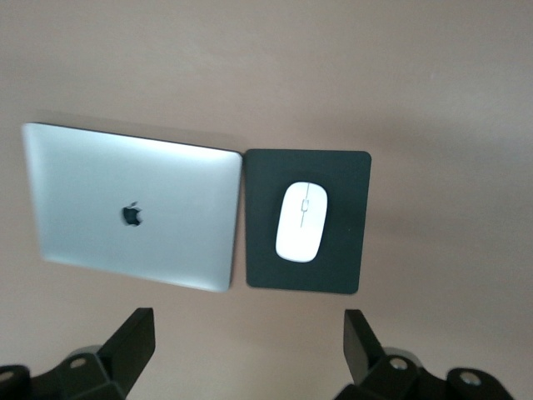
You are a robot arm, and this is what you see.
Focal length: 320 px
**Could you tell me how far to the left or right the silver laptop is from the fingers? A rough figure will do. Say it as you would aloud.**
left by seven inches

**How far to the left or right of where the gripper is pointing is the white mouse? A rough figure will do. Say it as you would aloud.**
right by two inches

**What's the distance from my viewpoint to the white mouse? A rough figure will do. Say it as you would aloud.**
seventeen inches

